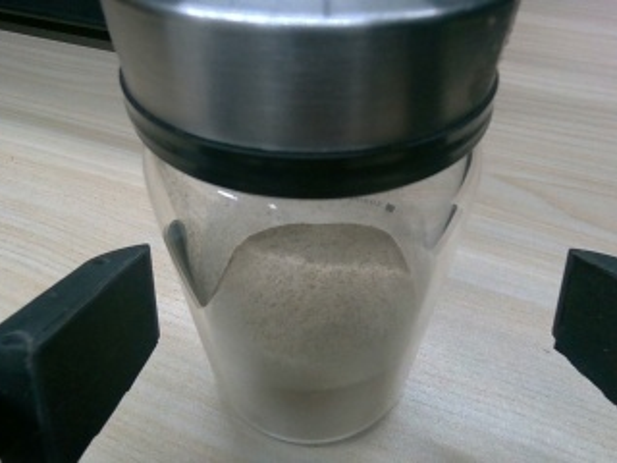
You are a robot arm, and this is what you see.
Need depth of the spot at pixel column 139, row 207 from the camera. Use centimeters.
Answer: approx. 18.6 centimeters
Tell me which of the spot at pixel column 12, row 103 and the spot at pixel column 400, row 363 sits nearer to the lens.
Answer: the spot at pixel column 400, row 363
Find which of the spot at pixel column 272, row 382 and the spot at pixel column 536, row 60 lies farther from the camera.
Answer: the spot at pixel column 536, row 60
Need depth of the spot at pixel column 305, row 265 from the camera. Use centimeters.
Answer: approx. 6.7 centimeters
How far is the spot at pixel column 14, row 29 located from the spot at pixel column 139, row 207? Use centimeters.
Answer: approx. 23.0 centimeters
